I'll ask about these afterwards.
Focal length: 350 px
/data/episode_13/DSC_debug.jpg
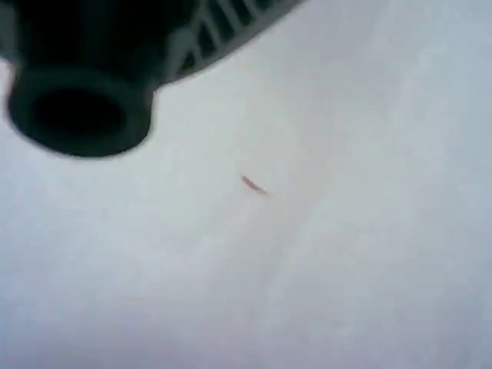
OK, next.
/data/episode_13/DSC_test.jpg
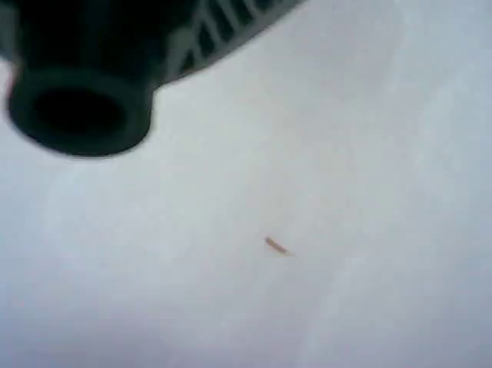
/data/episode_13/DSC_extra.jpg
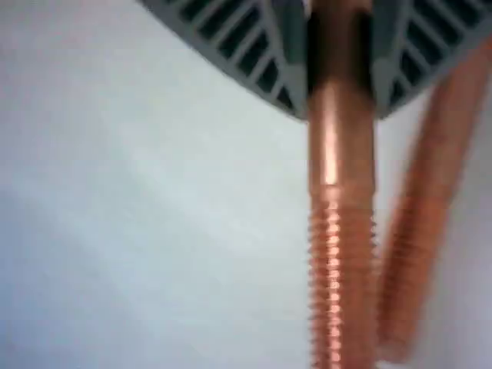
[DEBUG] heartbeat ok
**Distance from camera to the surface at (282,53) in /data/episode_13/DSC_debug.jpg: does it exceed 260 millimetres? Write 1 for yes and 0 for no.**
0

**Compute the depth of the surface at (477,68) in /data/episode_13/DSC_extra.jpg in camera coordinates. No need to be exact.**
I'd estimate 131 millimetres.

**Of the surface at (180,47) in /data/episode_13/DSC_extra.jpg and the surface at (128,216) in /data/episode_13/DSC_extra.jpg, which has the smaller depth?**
The surface at (180,47) in /data/episode_13/DSC_extra.jpg is in front.

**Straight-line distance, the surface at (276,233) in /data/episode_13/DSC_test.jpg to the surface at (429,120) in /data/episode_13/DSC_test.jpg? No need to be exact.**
~108 millimetres

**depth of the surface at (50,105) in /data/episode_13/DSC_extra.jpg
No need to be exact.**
Looks like 124 millimetres.

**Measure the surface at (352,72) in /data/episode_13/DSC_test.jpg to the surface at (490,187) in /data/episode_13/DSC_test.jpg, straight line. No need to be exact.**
Just about 107 millimetres.

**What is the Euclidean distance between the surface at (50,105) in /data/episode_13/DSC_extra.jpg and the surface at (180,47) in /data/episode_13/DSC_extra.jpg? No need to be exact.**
Roughly 50 millimetres in a straight line.

